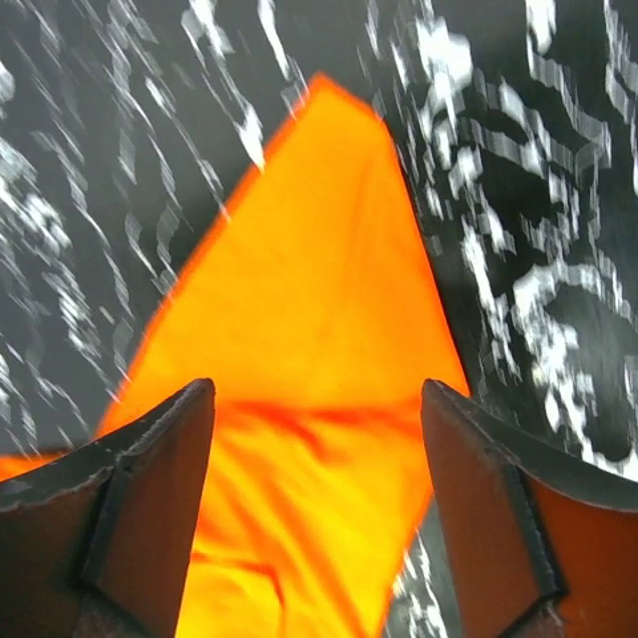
> How far must the end effector move forward until its tips are level with the orange cloth at (306, 302)?
1: 140 millimetres 2: 1447 millimetres 3: 305 millimetres 4: 665 millimetres
1
> Quick one: lateral offset from the jaws to the orange cloth at (306, 302)?
left by 7 millimetres
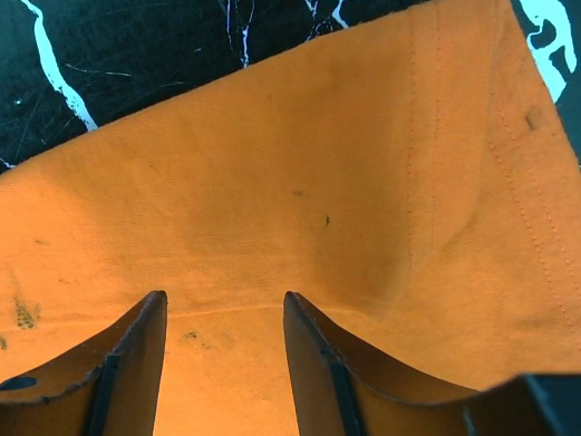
> How far must the end effector move forward until its tips are level with the orange cloth at (384, 171)?
1: 85 millimetres 2: 25 millimetres 3: 14 millimetres 4: 46 millimetres
2
> Quick one: lateral offset from the jaws to the orange cloth at (384, 171)?
1: right by 51 millimetres 2: left by 51 millimetres
1
